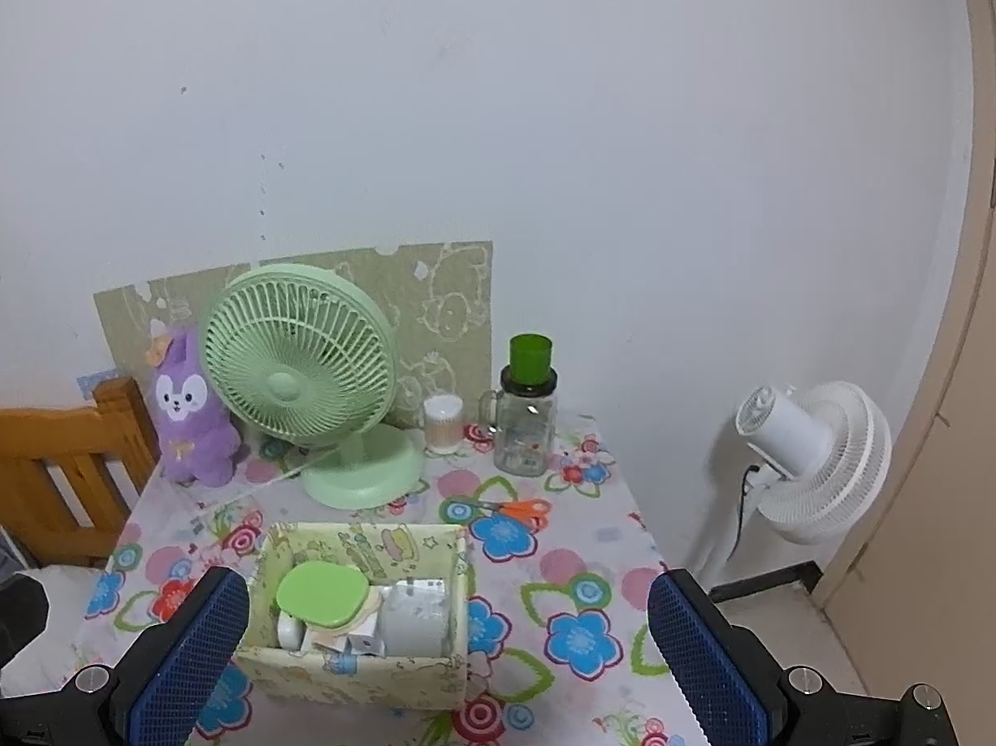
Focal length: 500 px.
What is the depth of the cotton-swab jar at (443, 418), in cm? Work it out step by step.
Actual size ≈ 8.6 cm
Edge pixels: (443, 394), (443, 453)
Size in the image = 453 - 394 = 59 px
Depth = focal length × actual size / size in the image = 500 × 8.6 / 59 = 72.9 cm
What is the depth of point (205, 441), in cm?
64.9
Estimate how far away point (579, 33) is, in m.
0.47
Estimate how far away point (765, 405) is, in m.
0.67
